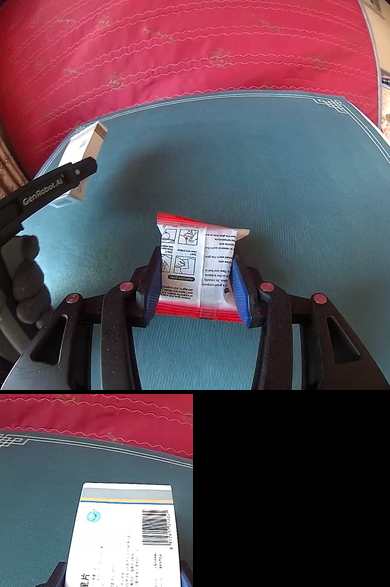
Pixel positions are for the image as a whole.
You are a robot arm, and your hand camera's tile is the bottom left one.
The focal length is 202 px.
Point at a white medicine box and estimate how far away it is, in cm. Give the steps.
Location: (125, 560)
Edges: (67, 560), (179, 564)
Span in pixels = √((179 - 67)² + (564 - 560)²) = 112 px
Physical span ≈ 6.8 cm
Depth = focal length × physical span / span in pixels = 202 × 6.8 / 112 = 12.3 cm
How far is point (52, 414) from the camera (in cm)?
42.3
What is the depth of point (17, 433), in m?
0.354
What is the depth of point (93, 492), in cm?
14.9
